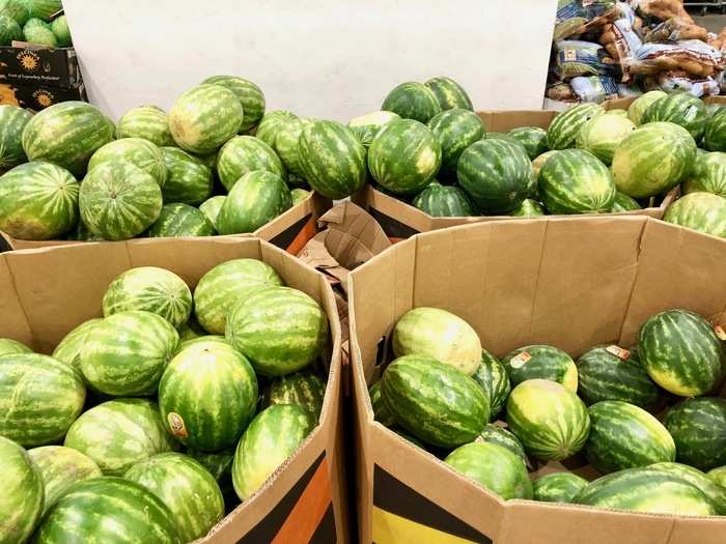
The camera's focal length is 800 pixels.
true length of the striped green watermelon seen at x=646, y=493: 0.30 metres
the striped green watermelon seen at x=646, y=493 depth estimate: 1.70 metres
